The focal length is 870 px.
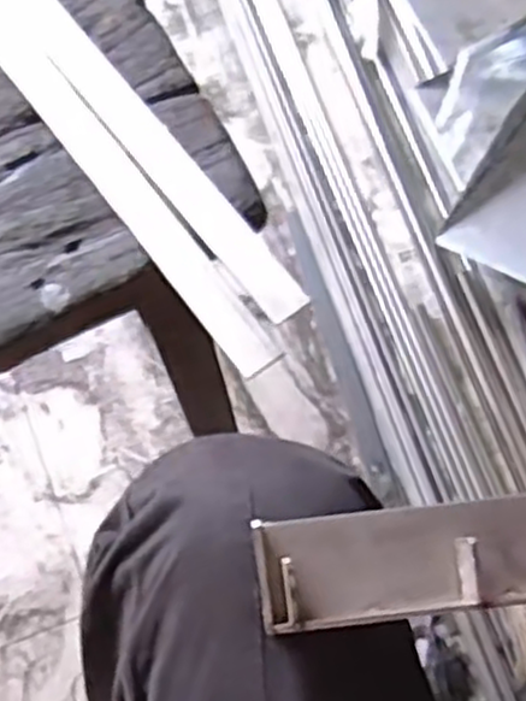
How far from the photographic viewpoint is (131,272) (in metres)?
0.49

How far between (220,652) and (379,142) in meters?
0.73

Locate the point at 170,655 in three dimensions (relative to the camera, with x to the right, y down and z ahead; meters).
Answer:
(-0.039, 0.130, 0.357)

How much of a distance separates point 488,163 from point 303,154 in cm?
19.8

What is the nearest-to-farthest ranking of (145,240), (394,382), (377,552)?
1. (377,552)
2. (145,240)
3. (394,382)

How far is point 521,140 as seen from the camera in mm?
964

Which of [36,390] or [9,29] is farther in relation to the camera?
[36,390]

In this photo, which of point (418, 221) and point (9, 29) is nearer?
point (9, 29)

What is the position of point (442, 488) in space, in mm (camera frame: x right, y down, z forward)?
(175, 135, 839)

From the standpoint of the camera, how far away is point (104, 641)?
39.5 cm

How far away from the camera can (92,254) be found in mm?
500

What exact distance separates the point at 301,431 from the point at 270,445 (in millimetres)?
471

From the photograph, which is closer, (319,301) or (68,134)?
(68,134)

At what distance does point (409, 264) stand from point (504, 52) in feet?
0.96

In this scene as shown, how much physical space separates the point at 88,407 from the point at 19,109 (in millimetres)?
401

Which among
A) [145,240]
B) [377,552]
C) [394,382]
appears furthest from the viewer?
[394,382]

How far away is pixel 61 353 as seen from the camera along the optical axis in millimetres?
899

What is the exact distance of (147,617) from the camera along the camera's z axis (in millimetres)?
367

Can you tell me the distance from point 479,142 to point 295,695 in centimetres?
73.4

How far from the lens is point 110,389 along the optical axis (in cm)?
88.5

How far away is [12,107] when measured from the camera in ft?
1.75

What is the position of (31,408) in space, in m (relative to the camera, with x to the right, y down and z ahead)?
(-0.236, 0.060, 0.878)

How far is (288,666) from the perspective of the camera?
0.34 m
